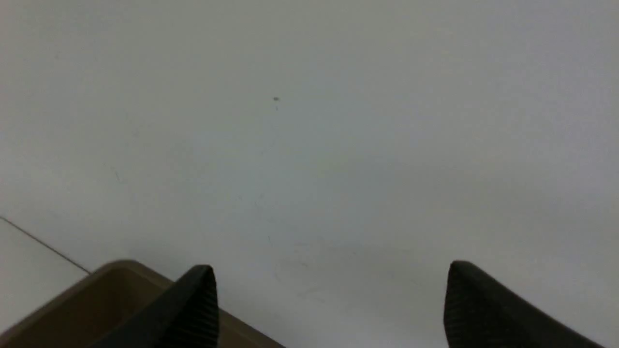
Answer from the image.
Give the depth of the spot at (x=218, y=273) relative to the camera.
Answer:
~51.0 centimeters
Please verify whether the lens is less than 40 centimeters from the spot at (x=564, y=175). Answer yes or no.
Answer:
yes
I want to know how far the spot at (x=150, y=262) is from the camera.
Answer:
~57.5 centimeters
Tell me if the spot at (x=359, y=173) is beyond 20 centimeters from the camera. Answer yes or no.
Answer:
yes
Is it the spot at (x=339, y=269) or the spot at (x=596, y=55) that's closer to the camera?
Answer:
the spot at (x=596, y=55)
